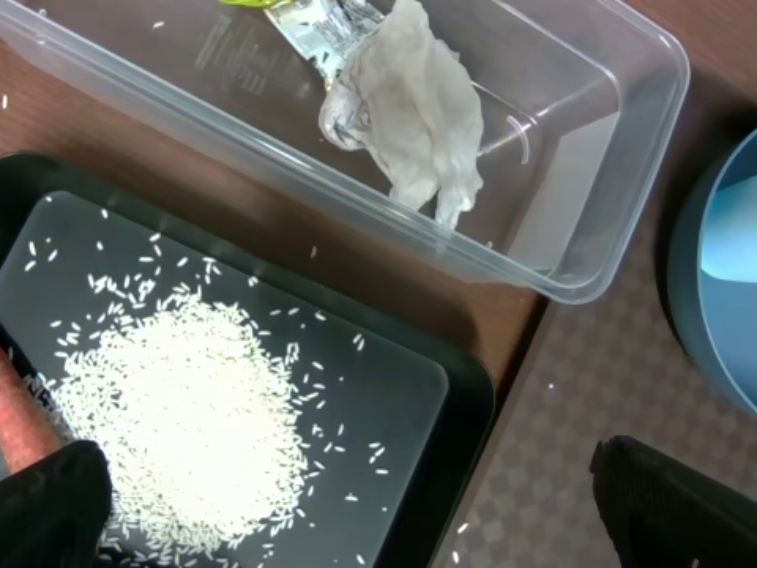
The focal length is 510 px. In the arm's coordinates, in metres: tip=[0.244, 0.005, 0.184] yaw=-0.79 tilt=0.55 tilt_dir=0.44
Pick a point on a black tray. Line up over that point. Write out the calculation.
Black tray: pixel (412, 399)
Spot straight below the gripper: (276, 364)
Error right in the image ≈ 0.079 m
Error up in the image ≈ -0.022 m
Image right, in the arm's axes = (cos(yaw), sin(yaw)) = (cos(-0.79), sin(-0.79)) = (0.704, -0.710)
Image up, in the arm's axes = (-sin(yaw), cos(yaw)) = (0.710, 0.704)
Move = error right · image right + error up · image up = 0.079 · (0.704, -0.710) + (-0.022) · (0.710, 0.704) = (0.040, -0.072) m
Target = tip + move = (0.244, 0.005) + (0.040, -0.072) = (0.284, -0.067) m
Distance to move = √(0.040² + (-0.072)²) = 0.082 m
Already lined up (within 0.02 m)? 0.082 ≥ 0.02, so no
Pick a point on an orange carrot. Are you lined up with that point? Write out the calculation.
Orange carrot: pixel (19, 425)
Spot straight below the gripper: (276, 364)
Error right in the image ≈ -0.122 m
Error up in the image ≈ -0.026 m
Image right, in the arm's axes = (cos(yaw), sin(yaw)) = (cos(-0.79), sin(-0.79)) = (0.704, -0.710)
Image up, in the arm's axes = (-sin(yaw), cos(yaw)) = (0.710, 0.704)
Move = error right · image right + error up · image up = -0.122 · (0.704, -0.710) + (-0.026) · (0.710, 0.704) = (-0.104, 0.068) m
Target = tip + move = (0.244, 0.005) + (-0.104, 0.068) = (0.140, 0.073) m
Distance to move = √((-0.104)² + 0.068²) = 0.124 m
Lined up (within 0.02 m)? 0.124 ≥ 0.02, so no
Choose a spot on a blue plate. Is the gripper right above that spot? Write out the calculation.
Blue plate: pixel (756, 362)
Spot straight below the gripper: (276, 364)
Error right in the image ≈ 0.315 m
Error up in the image ≈ -0.002 m
Image right, in the arm's axes = (cos(yaw), sin(yaw)) = (cos(-0.79), sin(-0.79)) = (0.704, -0.710)
Image up, in the arm's axes = (-sin(yaw), cos(yaw)) = (0.710, 0.704)
Move = error right · image right + error up · image up = 0.315 · (0.704, -0.710) + (-0.002) · (0.710, 0.704) = (0.220, -0.225) m
Target = tip + move = (0.244, 0.005) + (0.220, -0.225) = (0.464, -0.220) m
Distance to move = √(0.220² + (-0.225)²) = 0.315 m
Lined up (within 0.02 m)? 0.315 ≥ 0.02, so no
